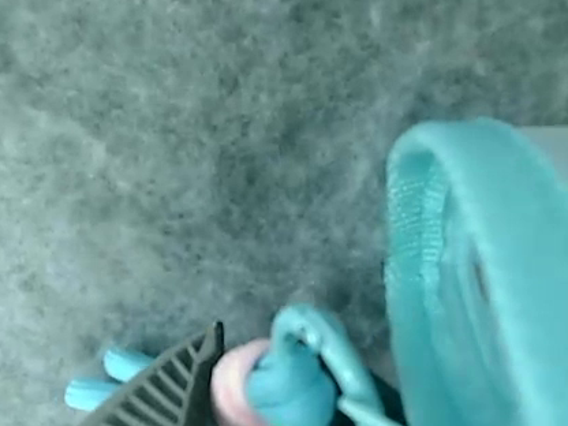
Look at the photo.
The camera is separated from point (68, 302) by 13.0 centimetres.
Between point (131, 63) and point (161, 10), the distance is 1.1 centimetres.
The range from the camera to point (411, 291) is 12.4 centimetres.
